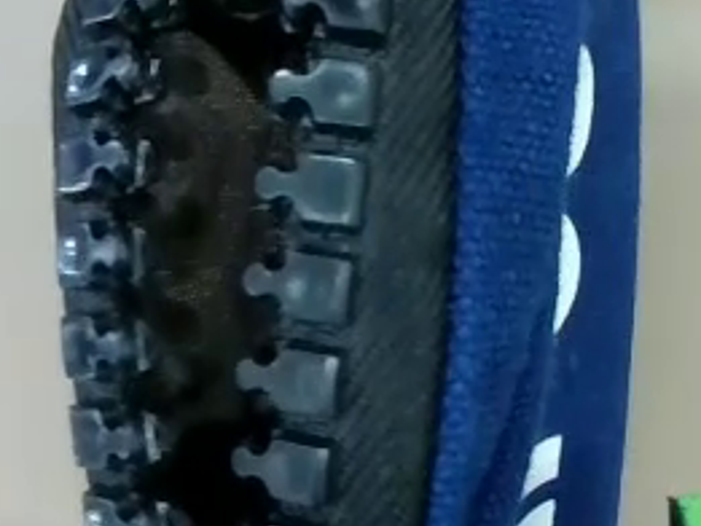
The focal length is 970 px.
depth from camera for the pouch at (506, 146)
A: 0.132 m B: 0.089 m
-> B: 0.089 m
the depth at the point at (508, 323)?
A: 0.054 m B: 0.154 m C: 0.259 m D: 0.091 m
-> D: 0.091 m
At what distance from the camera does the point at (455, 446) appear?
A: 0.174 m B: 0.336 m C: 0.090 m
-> C: 0.090 m
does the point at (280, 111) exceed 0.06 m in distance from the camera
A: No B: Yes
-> B: Yes
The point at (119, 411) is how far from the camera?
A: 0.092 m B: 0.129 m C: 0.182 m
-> A: 0.092 m
